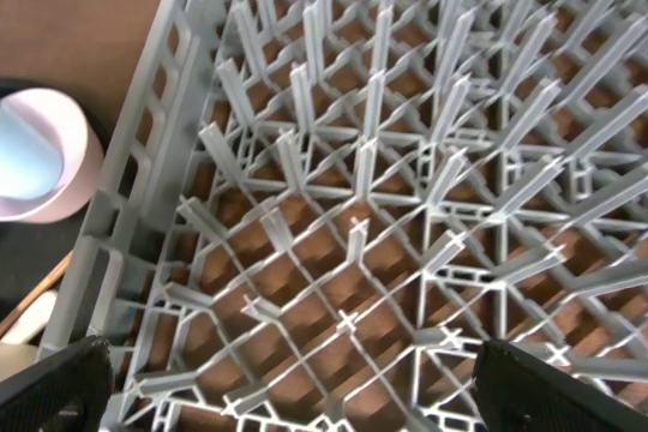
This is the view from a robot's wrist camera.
Input: How far forward is the dishwasher rack at [395, 216], measured from the fingertips along where the gripper points? In centimetres, please.
Output: approximately 21cm
Input: How far do I shift left or right to line up with the dishwasher rack at [395, 216]? In centimetres, please.
Output: right 8cm
